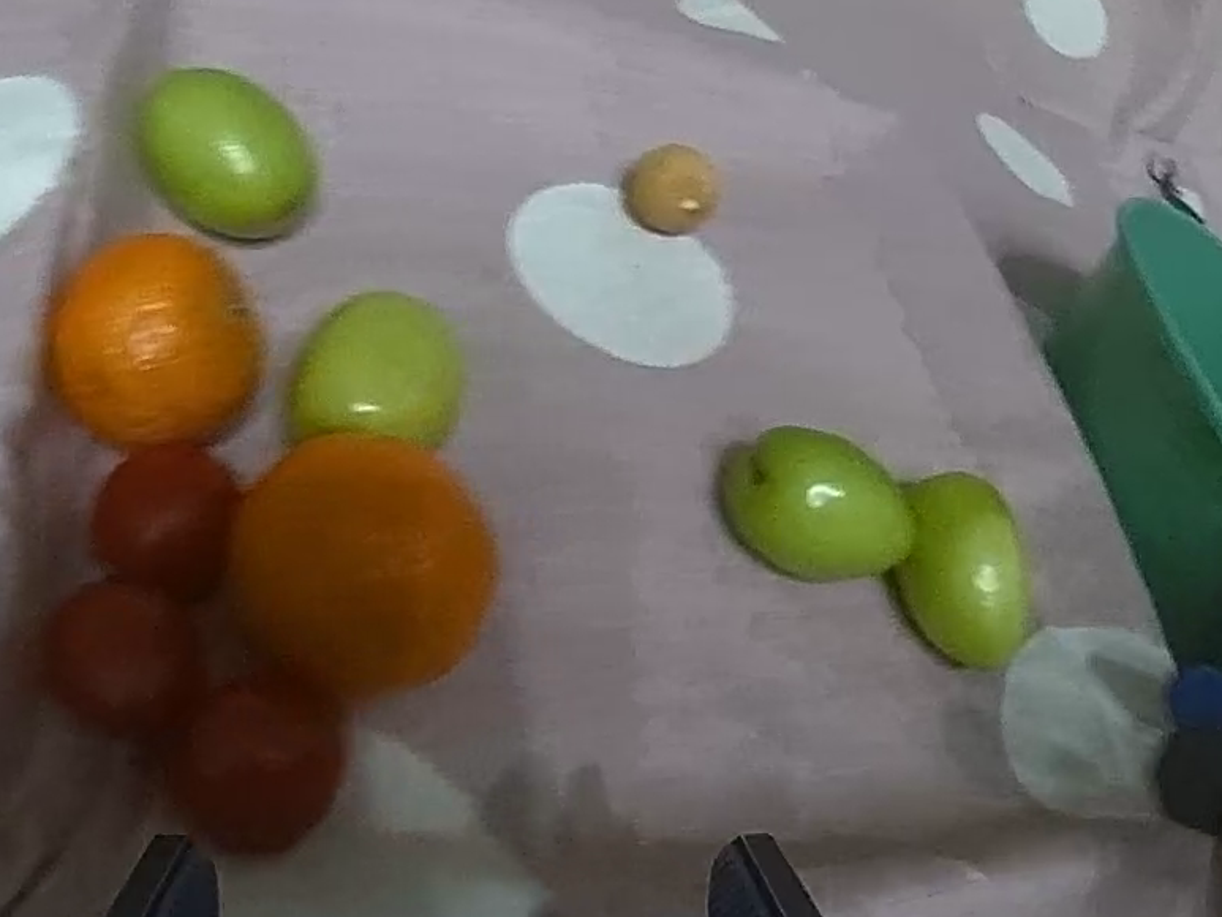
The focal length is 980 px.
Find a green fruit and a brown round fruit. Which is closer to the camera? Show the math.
Green fruit: at (814, 506), depth ≈ 20.7 cm
Brown round fruit: at (253, 770), depth ≈ 14.4 cm
Depths: 14.4 < 20.7
Closer to the camera: brown round fruit
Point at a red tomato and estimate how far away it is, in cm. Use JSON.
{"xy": [122, 649], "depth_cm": 14.6}
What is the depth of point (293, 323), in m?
0.22
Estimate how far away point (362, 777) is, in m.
0.17
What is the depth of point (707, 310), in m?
0.27
